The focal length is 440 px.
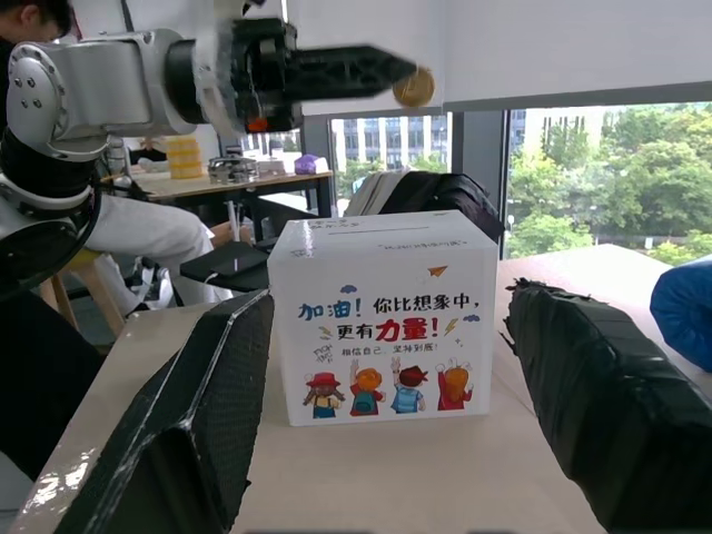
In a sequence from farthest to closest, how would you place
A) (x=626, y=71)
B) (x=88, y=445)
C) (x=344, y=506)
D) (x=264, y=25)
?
(x=626, y=71) → (x=88, y=445) → (x=344, y=506) → (x=264, y=25)

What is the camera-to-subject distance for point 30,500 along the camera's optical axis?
1.018 ft

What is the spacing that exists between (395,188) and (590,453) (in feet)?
2.95

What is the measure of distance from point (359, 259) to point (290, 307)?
0.206 ft

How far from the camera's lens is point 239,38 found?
0.753 feet

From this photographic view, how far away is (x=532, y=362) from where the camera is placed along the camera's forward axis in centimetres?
8.9

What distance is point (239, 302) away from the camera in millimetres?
90

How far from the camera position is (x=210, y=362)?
0.07 metres

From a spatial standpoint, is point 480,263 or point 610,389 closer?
point 610,389

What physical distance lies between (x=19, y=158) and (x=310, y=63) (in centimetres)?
19.6

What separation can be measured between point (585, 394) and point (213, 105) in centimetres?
23.1

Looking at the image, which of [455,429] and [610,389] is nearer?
[610,389]

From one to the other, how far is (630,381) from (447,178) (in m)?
0.84

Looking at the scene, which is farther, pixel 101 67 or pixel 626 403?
pixel 101 67

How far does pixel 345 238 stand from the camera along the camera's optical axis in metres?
0.36

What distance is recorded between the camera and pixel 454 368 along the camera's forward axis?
32.8 centimetres

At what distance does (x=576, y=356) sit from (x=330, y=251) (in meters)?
0.26

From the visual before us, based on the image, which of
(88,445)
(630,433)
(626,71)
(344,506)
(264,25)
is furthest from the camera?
(626,71)

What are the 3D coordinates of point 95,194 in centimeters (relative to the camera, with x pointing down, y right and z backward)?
(-5.6, -19.0, -33.1)

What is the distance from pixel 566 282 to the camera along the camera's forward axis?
0.58m

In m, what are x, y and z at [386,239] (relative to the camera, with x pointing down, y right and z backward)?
(-0.022, 0.032, -0.345)

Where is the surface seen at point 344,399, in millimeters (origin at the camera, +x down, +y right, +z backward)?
(102, -1, -341)

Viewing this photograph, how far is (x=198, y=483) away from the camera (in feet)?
0.21
